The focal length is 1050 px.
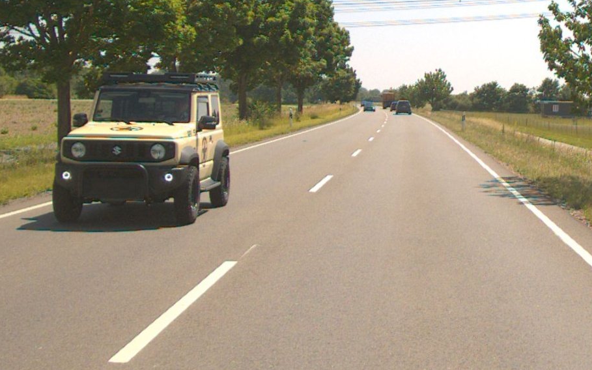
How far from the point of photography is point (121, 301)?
8.32 meters

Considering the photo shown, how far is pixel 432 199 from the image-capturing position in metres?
16.6

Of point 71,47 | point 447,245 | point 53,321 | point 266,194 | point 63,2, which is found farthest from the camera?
point 71,47

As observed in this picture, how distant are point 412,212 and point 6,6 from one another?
14.9 meters

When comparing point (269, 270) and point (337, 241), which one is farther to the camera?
point (337, 241)

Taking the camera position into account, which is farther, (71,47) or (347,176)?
(71,47)

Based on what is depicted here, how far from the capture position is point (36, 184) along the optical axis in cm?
1903

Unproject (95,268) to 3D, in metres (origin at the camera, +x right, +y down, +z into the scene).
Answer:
(-1.80, 0.70, 9.96)

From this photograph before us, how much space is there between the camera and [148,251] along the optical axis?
35.8 feet

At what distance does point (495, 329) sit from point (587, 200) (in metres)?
9.56

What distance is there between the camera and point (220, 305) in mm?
8157

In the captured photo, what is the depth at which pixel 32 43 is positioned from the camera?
2912cm

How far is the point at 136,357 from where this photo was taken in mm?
6570

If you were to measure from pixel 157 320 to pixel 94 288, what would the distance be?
1.45 metres

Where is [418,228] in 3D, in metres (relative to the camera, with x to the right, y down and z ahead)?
(1.48, 0.50, 12.78)

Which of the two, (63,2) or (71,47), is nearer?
(63,2)

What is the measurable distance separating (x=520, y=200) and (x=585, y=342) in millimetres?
9836

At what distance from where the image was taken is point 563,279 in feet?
29.9

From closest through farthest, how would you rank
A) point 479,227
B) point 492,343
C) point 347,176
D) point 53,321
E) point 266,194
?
point 492,343 → point 53,321 → point 479,227 → point 266,194 → point 347,176

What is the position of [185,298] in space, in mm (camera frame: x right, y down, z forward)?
(-831, 822, 8319)

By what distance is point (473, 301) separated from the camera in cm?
813

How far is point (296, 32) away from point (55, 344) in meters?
50.7

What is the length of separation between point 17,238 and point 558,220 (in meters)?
6.61
